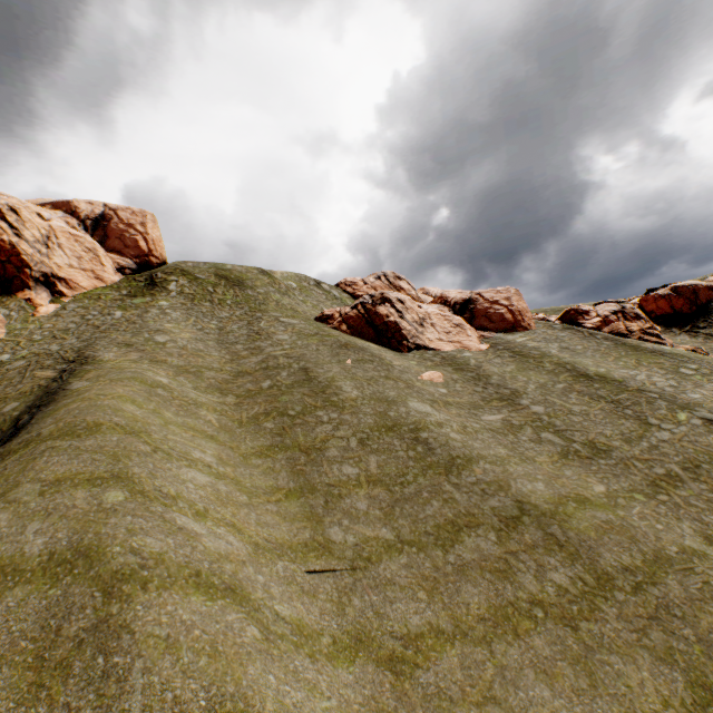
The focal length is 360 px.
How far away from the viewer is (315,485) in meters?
16.4

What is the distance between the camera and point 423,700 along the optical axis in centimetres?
928

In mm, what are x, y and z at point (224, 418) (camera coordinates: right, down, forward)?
(-7562, 3542, 20422)

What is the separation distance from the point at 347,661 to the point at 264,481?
7900 mm

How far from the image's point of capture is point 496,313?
41.5m

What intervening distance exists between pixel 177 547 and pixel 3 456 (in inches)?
341

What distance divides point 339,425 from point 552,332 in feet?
96.2

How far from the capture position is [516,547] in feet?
46.1

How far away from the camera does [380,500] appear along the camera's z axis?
15.9m

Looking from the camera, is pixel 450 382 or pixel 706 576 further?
pixel 450 382

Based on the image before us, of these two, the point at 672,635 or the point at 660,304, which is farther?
the point at 660,304

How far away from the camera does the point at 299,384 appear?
2497cm

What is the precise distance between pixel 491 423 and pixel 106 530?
20.8 metres

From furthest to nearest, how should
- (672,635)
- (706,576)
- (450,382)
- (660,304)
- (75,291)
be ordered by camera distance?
(660,304) > (75,291) > (450,382) > (706,576) > (672,635)

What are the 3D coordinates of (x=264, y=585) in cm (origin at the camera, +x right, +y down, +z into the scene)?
(-272, 678, 1056)

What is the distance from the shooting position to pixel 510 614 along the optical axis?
11758 millimetres

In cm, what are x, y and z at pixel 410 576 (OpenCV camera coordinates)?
(192, 781, 1266)

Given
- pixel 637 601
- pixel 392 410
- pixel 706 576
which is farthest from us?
pixel 392 410

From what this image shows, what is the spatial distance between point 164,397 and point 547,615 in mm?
19286

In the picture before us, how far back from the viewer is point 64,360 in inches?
961

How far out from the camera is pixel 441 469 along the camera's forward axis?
58.1ft

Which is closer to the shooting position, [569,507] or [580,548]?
[580,548]

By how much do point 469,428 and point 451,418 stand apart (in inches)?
50.5
